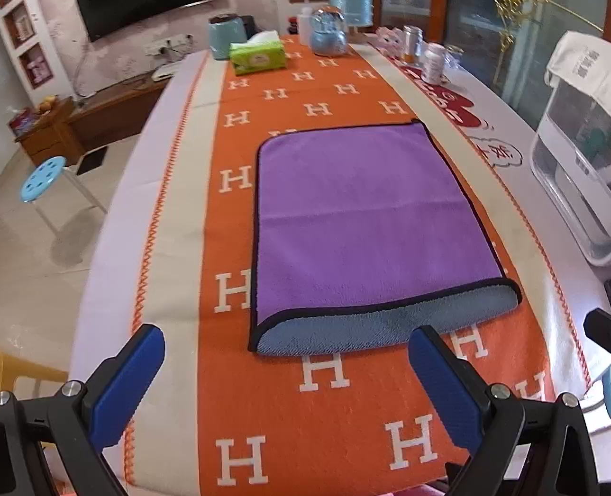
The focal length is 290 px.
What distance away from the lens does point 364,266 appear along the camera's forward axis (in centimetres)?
30.6

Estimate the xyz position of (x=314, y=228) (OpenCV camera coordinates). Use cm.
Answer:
(1.0, -2.3, 33.6)

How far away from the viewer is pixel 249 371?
0.249 meters

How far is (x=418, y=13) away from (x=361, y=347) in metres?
1.405

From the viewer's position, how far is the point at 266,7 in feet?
5.180

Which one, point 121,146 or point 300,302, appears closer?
point 300,302

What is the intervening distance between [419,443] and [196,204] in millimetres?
381

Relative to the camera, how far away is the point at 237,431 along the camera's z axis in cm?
21.6

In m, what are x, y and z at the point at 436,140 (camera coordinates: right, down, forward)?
(0.229, -0.183, 0.442)

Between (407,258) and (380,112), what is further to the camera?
(380,112)

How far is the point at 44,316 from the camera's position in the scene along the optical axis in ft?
3.455

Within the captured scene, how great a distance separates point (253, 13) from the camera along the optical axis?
1.602 m

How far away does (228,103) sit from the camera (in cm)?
53.3

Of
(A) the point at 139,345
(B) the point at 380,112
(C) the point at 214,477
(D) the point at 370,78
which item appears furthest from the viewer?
(D) the point at 370,78

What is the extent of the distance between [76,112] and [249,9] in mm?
1555

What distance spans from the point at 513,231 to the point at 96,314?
552 millimetres

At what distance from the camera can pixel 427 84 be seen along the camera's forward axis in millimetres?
582

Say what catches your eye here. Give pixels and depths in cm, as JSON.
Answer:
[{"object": "purple towel", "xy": [361, 218], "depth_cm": 34.3}, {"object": "green tissue box", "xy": [258, 57], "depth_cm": 59.3}, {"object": "orange runner", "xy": [323, 421], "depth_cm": 22.2}]
